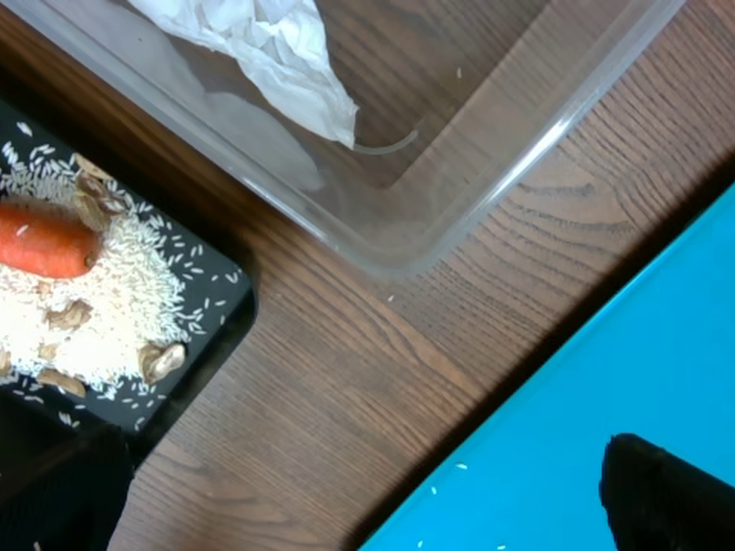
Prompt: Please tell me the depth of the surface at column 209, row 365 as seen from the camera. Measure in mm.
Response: 280 mm

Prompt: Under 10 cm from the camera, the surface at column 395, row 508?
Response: no

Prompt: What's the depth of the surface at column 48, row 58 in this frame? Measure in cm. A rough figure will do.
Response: 24 cm

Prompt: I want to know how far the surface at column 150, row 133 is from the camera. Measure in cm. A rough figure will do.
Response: 25 cm

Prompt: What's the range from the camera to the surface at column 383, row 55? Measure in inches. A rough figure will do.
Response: 9 in

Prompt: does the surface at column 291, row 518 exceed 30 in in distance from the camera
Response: no

